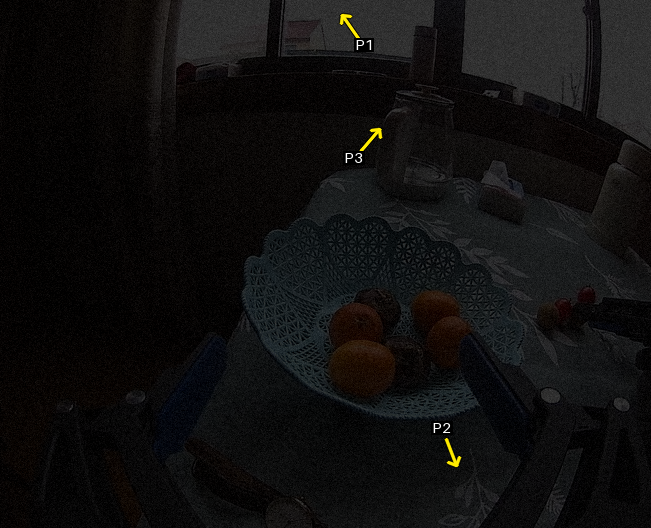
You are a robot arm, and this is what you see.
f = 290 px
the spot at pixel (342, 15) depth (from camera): 653 millimetres
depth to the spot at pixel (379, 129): 692 millimetres
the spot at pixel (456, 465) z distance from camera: 143 millimetres
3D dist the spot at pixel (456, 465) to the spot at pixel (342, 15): 1035 millimetres
